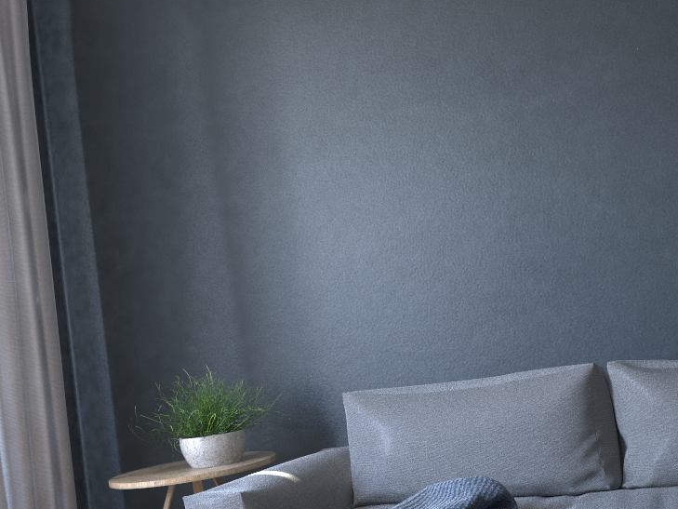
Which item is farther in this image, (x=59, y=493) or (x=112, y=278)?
(x=112, y=278)

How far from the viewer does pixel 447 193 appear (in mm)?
3019

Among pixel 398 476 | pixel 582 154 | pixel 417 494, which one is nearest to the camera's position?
pixel 417 494

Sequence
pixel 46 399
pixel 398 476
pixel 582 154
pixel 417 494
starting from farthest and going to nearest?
pixel 46 399 > pixel 582 154 > pixel 398 476 > pixel 417 494

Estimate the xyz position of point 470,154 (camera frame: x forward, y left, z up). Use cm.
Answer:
(299, -47, 36)

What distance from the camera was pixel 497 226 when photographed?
2.94 metres

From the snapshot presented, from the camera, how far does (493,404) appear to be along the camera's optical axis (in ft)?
8.36

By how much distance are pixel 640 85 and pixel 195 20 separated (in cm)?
182

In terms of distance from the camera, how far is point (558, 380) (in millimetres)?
2508

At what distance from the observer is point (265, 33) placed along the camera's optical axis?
3.36 m

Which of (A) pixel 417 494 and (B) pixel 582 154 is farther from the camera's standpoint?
(B) pixel 582 154

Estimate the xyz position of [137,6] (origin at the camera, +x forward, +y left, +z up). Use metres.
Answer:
(3.63, 0.88, 1.08)

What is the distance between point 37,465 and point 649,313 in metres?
2.29

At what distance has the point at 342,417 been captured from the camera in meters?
3.13

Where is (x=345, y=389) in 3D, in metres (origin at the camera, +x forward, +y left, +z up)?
(3.13, -0.02, -0.52)

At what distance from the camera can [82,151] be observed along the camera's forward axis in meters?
3.71

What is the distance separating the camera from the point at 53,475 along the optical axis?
3123 millimetres

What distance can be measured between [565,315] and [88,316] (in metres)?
2.05

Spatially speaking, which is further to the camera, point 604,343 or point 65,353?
point 65,353

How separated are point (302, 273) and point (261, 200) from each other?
0.35 metres

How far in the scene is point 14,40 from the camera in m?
3.42

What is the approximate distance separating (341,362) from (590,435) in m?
1.02

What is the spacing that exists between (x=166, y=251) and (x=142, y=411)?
0.69m
